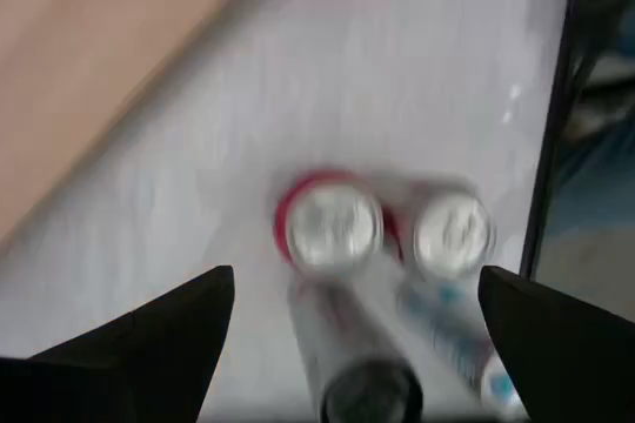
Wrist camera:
[request] Which way is the slim can near <366, 389> from the gripper, left or right?
[reply] Right.
[request] The slim can near <366, 389>: still ahead of the fingertips after they advance 12 cm in the direction they face? Yes or no?
[reply] No.
[request] The slim can near <366, 389>: does the gripper go up or down in its camera picture to point straight at it?
[reply] Down.
